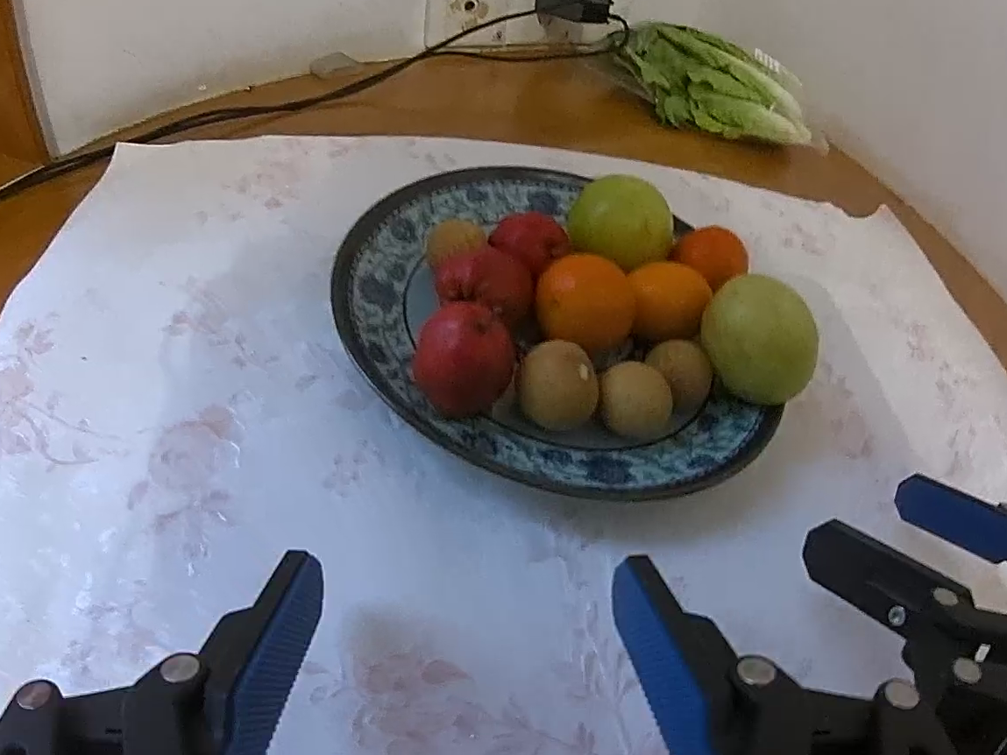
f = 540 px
Exchanging the red apple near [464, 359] with the large yellow-green round fruit near [756, 328], does the large yellow-green round fruit near [756, 328] travel toward the image's left or right side?
A) left
B) right
Answer: A
From the viewpoint of someone looking back toward the camera, is the large yellow-green round fruit near [756, 328] on their right or left?
A) left
B) right
Answer: A
